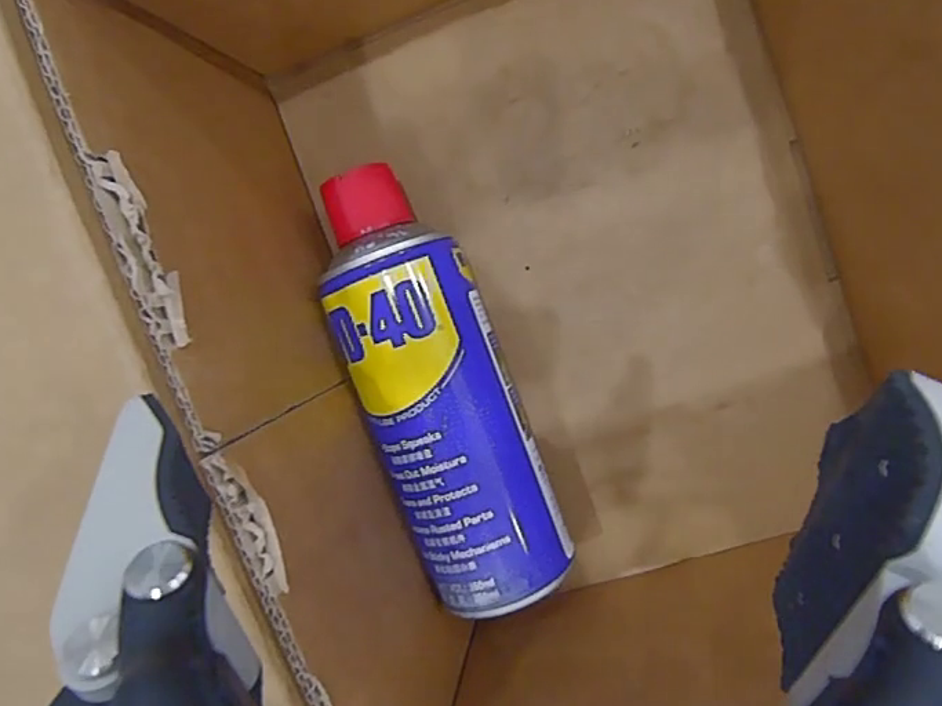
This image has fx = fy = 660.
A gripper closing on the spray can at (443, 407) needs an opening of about 6 centimetres.
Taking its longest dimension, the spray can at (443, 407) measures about 19 centimetres.
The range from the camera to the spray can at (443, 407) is 26 centimetres.
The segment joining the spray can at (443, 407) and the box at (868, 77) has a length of 19 centimetres.
